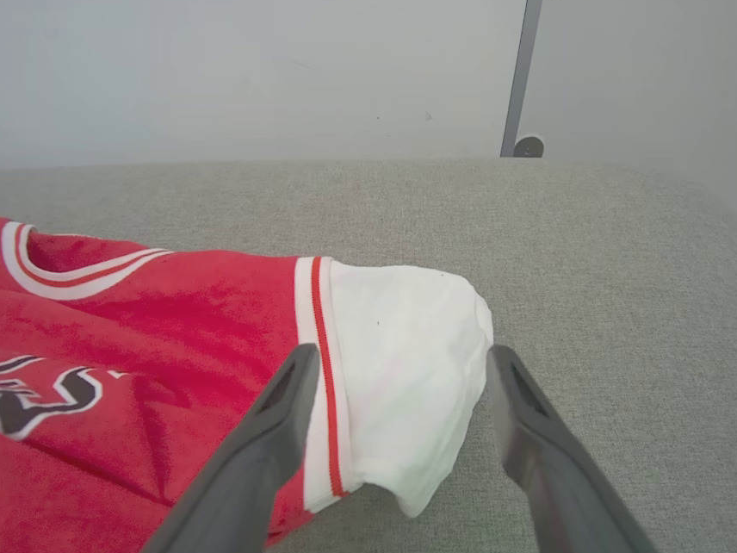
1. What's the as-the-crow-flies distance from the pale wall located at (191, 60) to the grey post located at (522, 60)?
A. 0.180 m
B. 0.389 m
B
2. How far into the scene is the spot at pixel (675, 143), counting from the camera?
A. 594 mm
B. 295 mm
A
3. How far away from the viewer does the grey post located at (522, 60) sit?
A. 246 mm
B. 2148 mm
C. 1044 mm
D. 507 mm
D
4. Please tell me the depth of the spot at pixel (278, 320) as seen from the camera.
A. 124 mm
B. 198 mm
B
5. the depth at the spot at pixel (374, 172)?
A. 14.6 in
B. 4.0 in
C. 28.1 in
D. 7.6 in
A
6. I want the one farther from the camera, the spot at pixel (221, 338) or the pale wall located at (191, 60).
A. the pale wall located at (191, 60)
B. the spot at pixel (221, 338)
A
